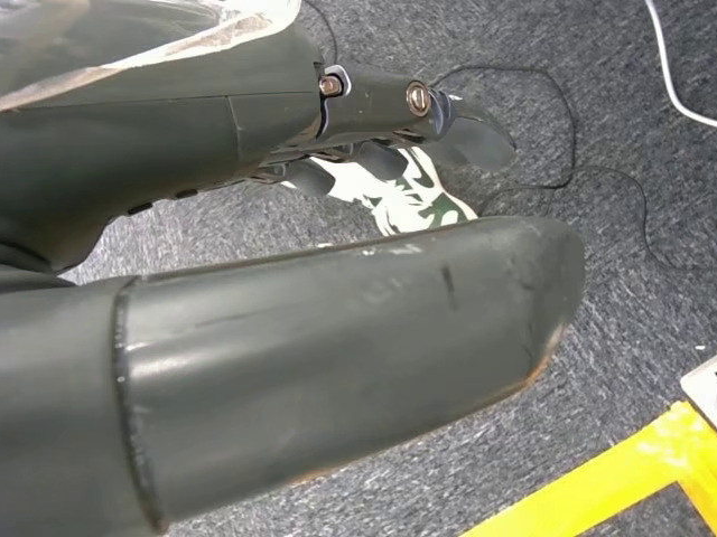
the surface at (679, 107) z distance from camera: 63 centimeters
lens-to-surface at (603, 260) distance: 61 centimeters
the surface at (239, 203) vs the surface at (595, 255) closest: the surface at (595, 255)
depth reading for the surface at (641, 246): 60 centimeters
